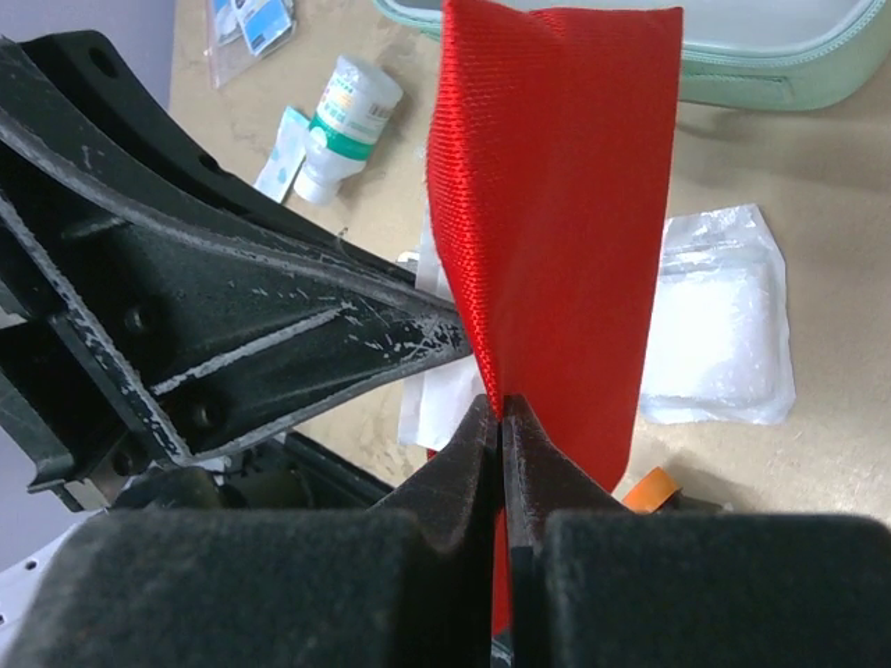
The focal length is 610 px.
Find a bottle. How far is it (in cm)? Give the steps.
Location: (362, 93)
Opposite edges: (314, 202), (374, 66)
Span in pixels = sqrt((374 - 314)**2 + (202 - 66)**2) = 149 px
Physical span ~ 10.2 cm
Depth = focal length * physical span / span in pixels = 610 * 10.2 / 149 = 41.8 cm
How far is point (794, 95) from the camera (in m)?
0.258
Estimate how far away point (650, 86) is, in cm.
15.5
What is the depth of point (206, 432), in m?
0.158
